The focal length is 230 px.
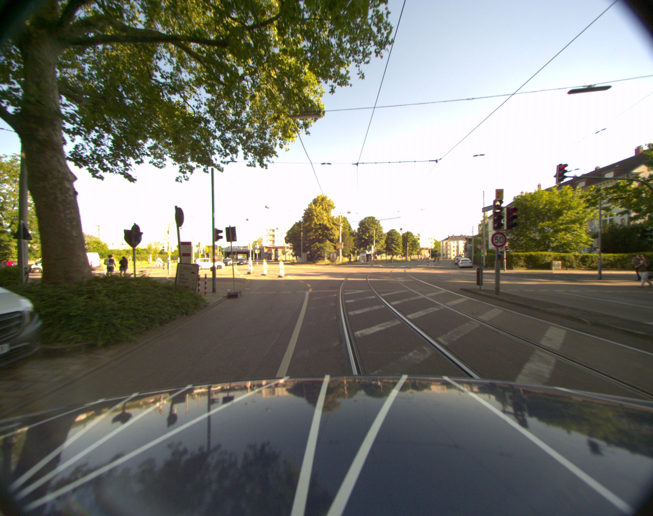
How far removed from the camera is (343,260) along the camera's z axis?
46.8 metres

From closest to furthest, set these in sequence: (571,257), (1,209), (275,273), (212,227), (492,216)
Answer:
(212,227) → (275,273) → (571,257) → (1,209) → (492,216)

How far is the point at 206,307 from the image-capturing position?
7372 mm

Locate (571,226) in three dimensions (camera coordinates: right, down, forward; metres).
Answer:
(27.84, -3.84, 26.20)

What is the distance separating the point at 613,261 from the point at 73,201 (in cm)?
4243

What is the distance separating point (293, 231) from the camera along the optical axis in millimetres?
76450

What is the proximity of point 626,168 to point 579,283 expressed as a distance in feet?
122

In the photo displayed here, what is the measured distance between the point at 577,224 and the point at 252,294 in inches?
1397

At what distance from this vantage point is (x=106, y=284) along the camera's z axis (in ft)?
18.9

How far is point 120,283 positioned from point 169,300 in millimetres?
1355

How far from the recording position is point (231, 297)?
915 cm

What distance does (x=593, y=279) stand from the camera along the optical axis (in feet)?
52.3

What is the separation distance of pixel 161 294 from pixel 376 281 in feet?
36.8

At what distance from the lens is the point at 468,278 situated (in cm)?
1633

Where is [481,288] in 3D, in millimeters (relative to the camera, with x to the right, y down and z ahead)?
(7604, 1395, 11317)

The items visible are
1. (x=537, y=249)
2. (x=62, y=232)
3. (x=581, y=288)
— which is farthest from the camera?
(x=537, y=249)

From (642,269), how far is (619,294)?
4724 mm

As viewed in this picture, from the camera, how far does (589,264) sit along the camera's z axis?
25.5m

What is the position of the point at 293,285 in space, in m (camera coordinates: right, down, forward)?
(-2.05, 1.49, 13.81)

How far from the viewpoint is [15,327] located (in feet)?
10.2

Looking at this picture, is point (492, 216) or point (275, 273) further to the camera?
point (492, 216)

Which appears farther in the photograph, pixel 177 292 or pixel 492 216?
pixel 492 216

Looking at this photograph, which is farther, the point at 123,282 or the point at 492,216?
the point at 492,216
